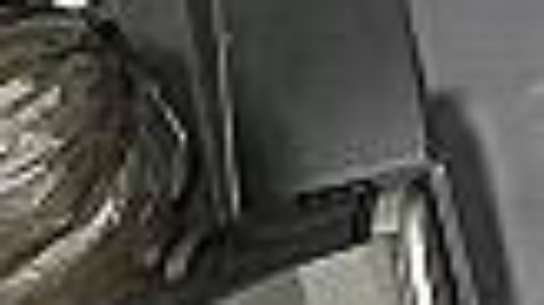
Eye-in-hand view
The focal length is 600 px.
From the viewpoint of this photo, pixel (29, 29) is 35.8 centimetres away.
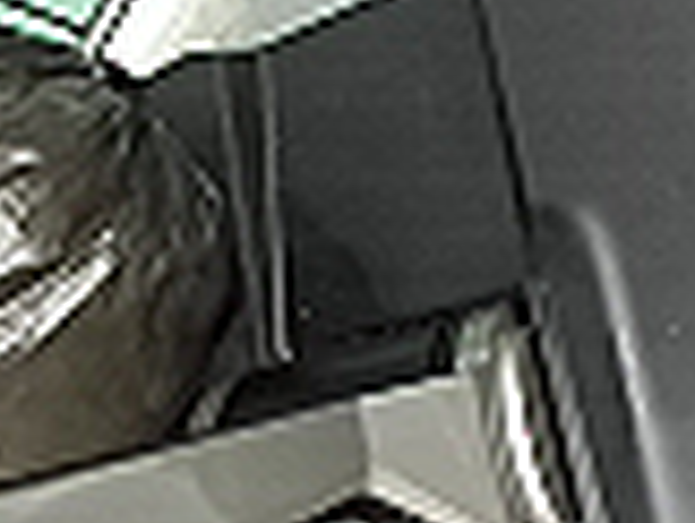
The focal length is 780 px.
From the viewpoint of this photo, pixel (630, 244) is 38.9 centimetres away.
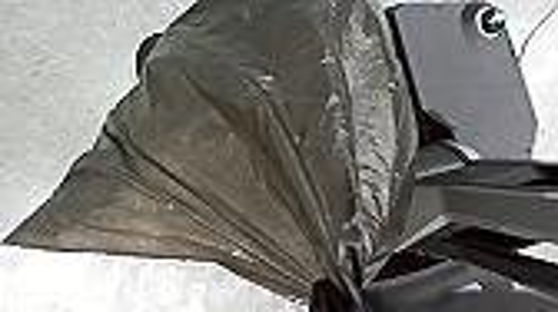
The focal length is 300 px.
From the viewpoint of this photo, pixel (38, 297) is 62.6 centimetres away.
